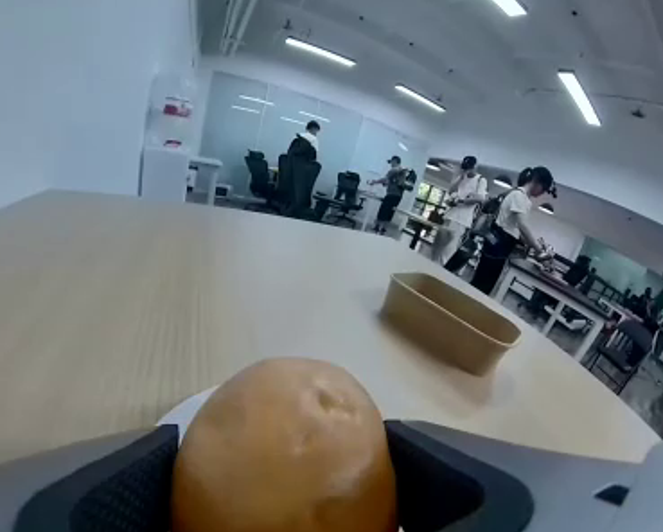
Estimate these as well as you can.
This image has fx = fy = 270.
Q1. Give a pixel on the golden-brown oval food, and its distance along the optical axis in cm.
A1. (284, 500), 5.8 cm

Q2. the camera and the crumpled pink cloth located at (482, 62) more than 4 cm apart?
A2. crumpled pink cloth not visible

